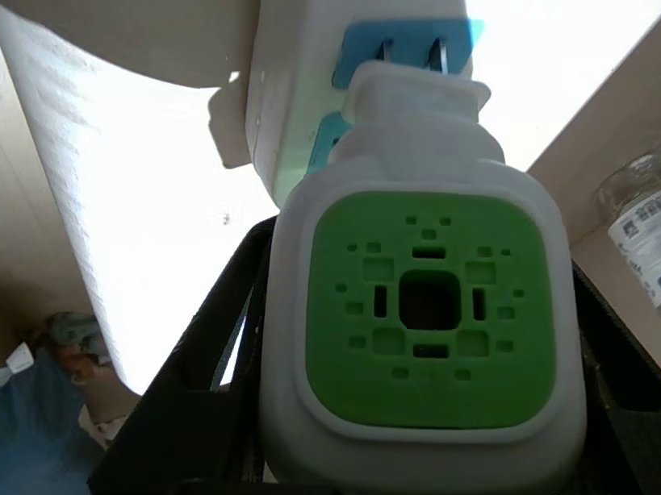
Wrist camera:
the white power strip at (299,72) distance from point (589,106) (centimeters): 16
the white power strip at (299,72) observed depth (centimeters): 13
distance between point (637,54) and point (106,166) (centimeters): 20
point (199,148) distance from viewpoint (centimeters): 17
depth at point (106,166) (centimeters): 16
